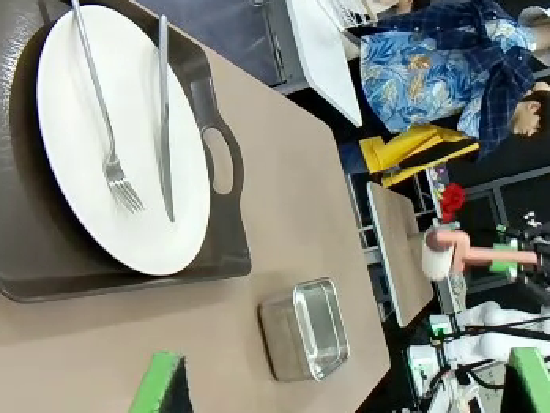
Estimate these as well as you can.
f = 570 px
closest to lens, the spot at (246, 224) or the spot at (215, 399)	spot at (215, 399)
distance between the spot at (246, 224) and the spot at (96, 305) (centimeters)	33.4
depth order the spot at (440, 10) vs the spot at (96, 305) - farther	spot at (440, 10)
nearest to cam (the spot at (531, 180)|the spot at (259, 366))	spot at (259, 366)
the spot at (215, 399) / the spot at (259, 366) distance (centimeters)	12.0
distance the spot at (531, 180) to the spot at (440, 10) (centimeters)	276.0
